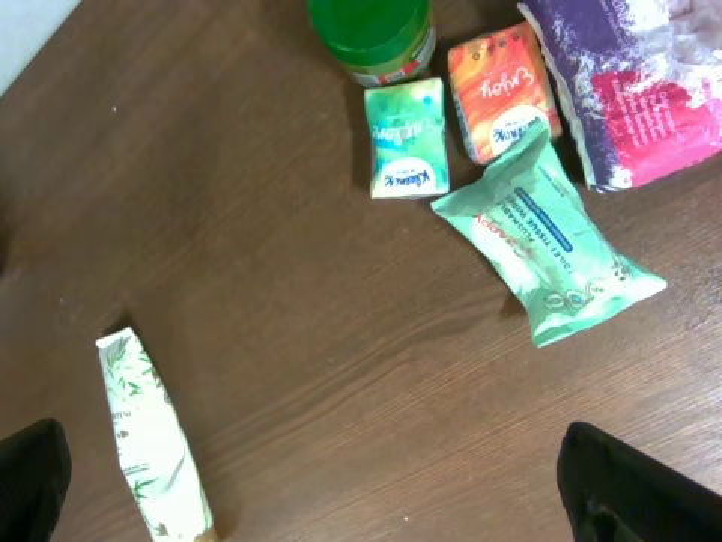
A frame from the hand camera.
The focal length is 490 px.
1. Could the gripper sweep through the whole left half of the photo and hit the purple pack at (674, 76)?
no
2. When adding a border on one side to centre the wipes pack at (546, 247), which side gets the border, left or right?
right
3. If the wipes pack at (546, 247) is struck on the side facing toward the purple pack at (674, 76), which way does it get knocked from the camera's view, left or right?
left
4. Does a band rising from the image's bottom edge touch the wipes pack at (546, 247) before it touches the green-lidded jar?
yes
